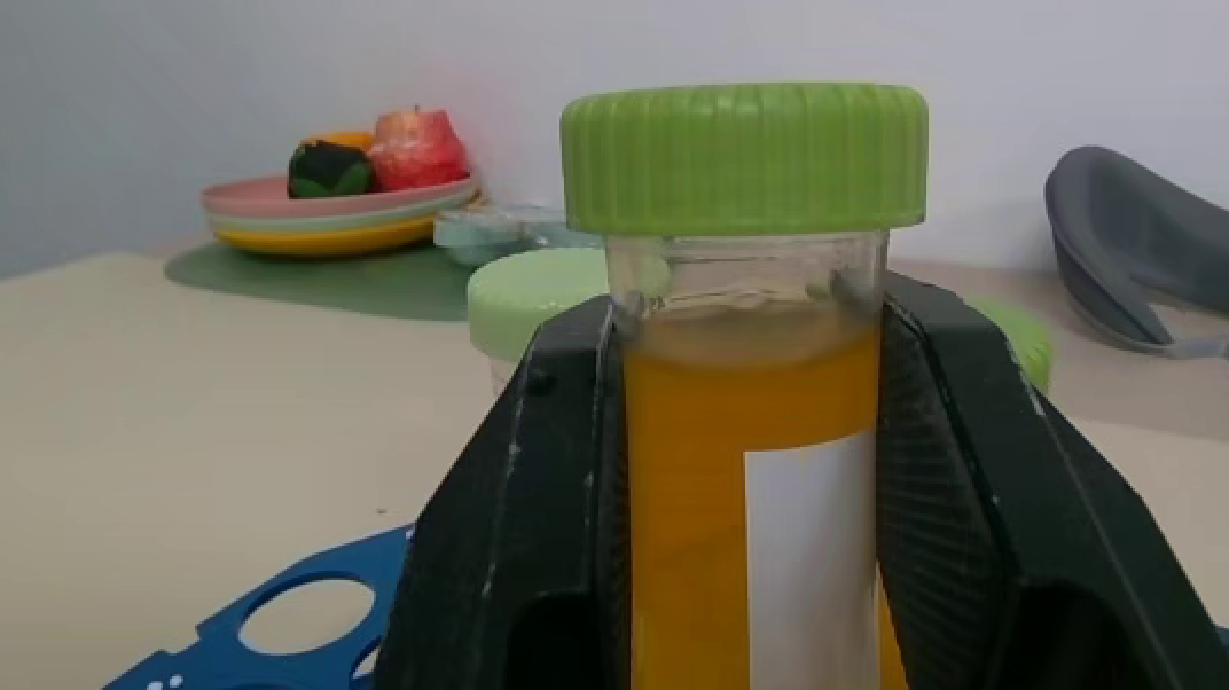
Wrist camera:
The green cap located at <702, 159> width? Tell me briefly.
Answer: About 0.5 inches.
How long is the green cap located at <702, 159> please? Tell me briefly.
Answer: Maybe 1.2 inches.
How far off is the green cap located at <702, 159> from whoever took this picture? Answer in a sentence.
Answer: It's 2.8 inches away.
